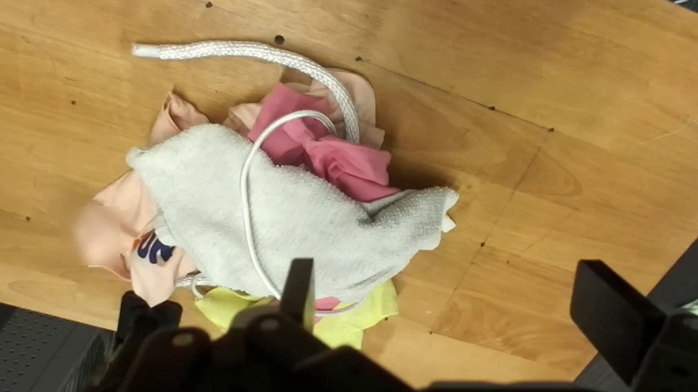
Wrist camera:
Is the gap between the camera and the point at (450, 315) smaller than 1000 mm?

Yes.

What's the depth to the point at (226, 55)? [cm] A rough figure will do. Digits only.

47

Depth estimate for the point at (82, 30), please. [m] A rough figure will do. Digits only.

0.47

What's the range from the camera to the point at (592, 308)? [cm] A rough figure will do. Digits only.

15

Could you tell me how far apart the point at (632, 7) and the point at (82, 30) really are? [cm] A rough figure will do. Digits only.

51

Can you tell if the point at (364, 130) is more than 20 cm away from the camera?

Yes.

